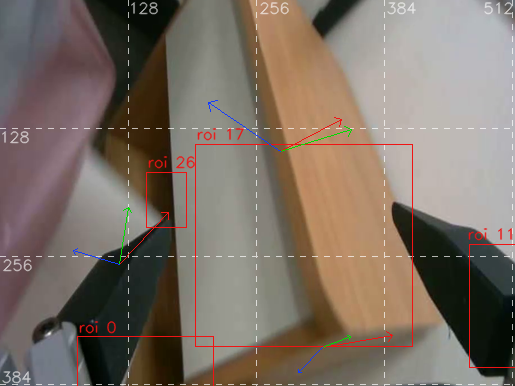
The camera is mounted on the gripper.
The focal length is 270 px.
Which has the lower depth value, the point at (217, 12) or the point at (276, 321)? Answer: the point at (276, 321)
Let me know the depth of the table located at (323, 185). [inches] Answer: 8.1in
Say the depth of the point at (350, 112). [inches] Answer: 16.9in
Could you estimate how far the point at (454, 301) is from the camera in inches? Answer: 3.4in
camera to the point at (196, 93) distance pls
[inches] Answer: 12.5in
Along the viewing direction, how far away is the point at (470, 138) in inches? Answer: 15.9in
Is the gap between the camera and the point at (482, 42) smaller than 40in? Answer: yep
